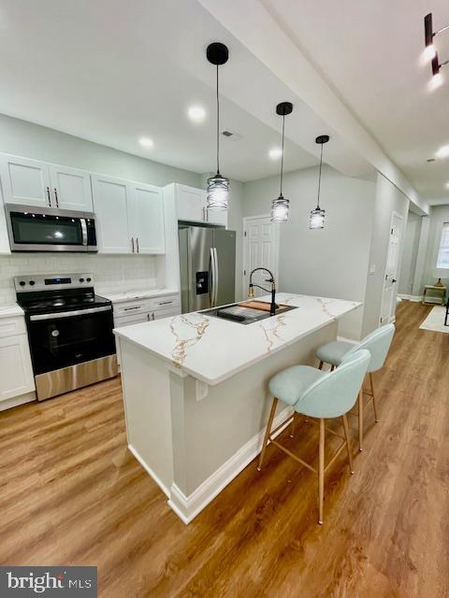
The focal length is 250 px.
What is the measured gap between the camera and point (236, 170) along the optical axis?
13.4 feet

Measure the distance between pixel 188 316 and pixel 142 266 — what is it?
201 centimetres

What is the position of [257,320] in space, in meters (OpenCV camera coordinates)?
(0.26, 0.16, 1.92)

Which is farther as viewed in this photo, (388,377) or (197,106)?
(388,377)

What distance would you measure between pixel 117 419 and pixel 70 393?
0.77 metres

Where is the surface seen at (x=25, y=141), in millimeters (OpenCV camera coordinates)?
(-2047, -1623, 2570)

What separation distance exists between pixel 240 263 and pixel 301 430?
11.3 feet

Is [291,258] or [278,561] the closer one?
[278,561]

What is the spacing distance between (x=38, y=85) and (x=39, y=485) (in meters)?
2.93

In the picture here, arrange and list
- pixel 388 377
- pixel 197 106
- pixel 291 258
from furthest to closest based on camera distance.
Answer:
pixel 291 258 → pixel 388 377 → pixel 197 106

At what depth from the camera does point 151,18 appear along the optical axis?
4.09ft

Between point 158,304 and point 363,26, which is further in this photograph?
point 158,304

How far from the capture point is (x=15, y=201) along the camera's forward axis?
7.77 feet

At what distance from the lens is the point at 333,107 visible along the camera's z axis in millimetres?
2100

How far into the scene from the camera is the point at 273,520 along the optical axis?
1.38 m

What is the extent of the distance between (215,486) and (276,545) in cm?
42

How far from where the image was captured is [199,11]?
1.15m

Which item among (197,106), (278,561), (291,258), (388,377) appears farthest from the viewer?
(291,258)

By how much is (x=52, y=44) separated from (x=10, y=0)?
11.8 inches

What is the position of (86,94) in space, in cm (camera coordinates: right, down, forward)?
(-116, -172, 210)

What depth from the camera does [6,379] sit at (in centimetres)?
225

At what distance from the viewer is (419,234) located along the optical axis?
7105 millimetres

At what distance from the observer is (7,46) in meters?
1.61
